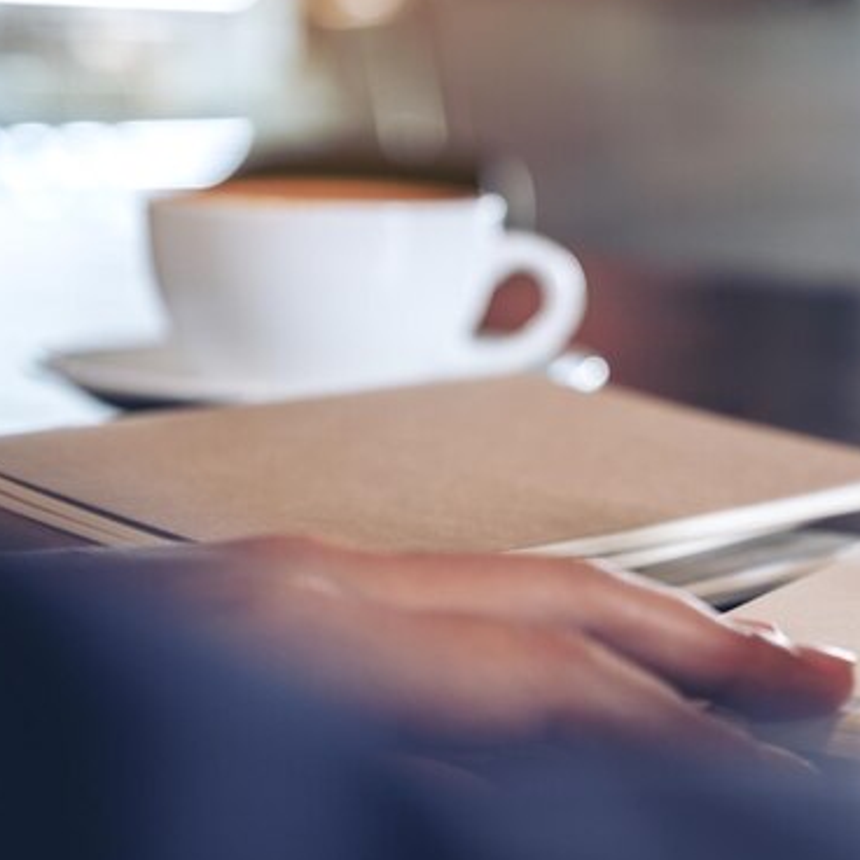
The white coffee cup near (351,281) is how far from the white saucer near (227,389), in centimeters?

I get 4.5 cm.

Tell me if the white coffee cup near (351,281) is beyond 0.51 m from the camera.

yes

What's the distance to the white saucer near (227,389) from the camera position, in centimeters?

Depth: 74.6 cm.

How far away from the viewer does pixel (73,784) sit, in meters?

Looks like 0.426 m.

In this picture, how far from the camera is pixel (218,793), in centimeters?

41.1 cm from the camera.

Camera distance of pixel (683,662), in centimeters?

It's about 45.9 cm away.

